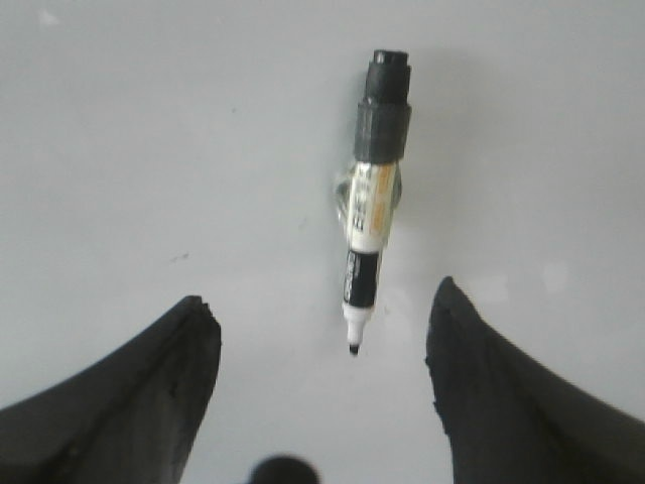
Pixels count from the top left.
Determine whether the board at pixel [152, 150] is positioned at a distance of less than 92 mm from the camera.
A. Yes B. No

B

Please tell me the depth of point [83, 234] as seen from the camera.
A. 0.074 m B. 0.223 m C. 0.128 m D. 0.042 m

B

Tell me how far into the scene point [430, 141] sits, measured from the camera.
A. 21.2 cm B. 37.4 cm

A

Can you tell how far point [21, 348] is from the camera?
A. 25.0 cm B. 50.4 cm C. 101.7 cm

A

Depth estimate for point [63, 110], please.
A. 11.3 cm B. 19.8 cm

B

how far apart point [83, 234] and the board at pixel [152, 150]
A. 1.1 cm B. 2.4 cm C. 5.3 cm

C

